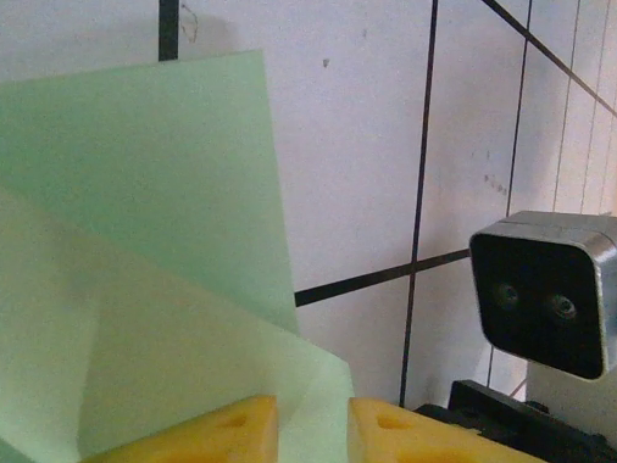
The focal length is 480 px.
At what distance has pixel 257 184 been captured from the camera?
0.103 meters

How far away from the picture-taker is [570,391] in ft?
0.520

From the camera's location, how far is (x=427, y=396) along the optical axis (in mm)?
191

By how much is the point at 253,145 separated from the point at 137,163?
27mm

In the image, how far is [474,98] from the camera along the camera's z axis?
0.625 ft

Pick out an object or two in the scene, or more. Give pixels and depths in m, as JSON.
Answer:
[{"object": "paper", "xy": [99, 229], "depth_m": 0.074}]

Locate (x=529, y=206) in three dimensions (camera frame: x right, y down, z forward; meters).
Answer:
(0.125, -0.014, 0.273)

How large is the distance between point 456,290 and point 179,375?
14.5cm

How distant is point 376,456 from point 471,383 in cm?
12.2

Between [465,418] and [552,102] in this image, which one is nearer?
[465,418]

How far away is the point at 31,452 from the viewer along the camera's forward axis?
0.067 m

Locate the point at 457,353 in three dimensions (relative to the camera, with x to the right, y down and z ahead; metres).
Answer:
(0.066, 0.054, 0.212)

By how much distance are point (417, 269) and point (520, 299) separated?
0.120 feet

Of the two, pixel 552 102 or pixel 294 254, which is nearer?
pixel 294 254

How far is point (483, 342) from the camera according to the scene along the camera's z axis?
23.9 centimetres

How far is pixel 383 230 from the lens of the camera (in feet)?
0.483

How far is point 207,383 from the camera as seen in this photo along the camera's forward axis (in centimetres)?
8.8

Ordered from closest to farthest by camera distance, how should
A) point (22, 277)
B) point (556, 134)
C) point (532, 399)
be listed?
point (22, 277) < point (532, 399) < point (556, 134)
